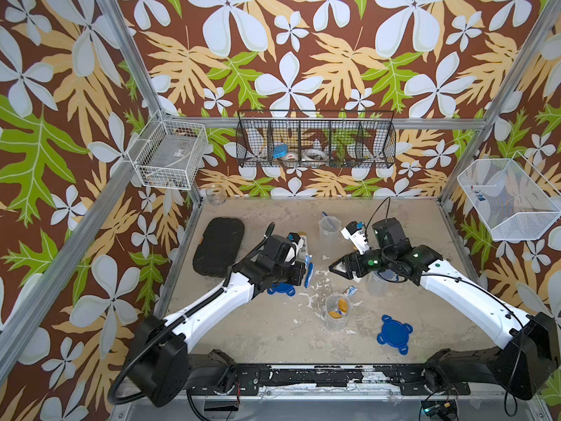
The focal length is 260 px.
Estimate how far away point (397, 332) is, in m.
0.85
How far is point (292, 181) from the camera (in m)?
1.19
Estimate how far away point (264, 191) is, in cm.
125.4
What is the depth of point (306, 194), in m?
1.26
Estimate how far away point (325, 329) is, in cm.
85.6
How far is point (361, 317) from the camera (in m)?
0.88
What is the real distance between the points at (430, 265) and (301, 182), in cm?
77.2
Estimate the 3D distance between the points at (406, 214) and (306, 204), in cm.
46.7
